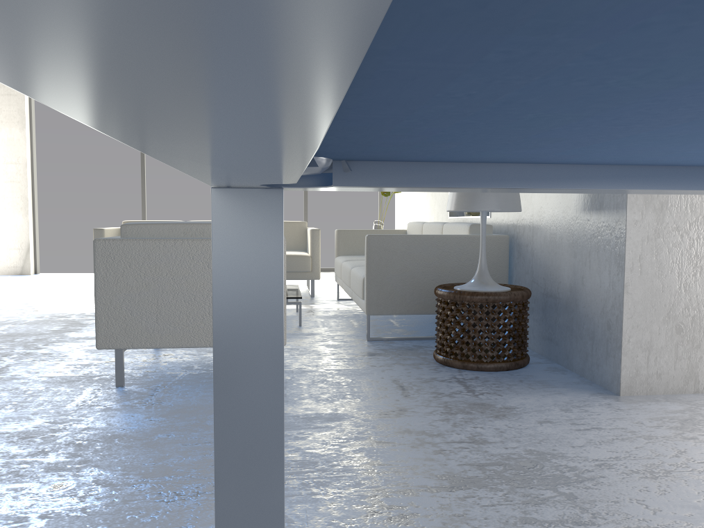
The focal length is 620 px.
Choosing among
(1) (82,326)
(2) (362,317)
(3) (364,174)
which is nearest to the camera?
(3) (364,174)

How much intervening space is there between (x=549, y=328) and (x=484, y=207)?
72cm

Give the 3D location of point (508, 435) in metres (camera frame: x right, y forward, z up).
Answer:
(0.49, 1.92, -0.54)

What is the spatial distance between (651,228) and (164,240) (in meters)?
1.88

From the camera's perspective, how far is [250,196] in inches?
34.6

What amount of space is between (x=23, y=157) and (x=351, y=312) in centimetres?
499

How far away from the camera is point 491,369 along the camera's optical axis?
2.73 meters

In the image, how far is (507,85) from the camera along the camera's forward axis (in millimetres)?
374

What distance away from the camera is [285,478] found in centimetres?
160

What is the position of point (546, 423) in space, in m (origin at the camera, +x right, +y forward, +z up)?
(0.64, 2.04, -0.53)

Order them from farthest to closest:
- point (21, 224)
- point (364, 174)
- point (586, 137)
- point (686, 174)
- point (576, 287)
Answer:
point (21, 224) > point (576, 287) > point (686, 174) > point (364, 174) > point (586, 137)

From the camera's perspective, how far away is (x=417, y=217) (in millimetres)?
5791

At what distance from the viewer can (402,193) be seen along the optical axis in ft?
21.3

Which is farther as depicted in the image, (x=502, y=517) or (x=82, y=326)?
(x=82, y=326)

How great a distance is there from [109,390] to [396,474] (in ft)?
4.34

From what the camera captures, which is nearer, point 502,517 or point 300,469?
point 502,517

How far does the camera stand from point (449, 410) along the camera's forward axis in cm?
217

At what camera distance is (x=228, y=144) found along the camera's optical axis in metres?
0.38

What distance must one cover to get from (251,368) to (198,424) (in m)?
1.24

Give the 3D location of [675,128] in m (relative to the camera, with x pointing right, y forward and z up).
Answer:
(0.29, 0.54, 0.12)

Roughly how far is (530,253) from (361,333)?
3.58 feet

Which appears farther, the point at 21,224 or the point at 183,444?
the point at 21,224

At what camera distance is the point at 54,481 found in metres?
1.57
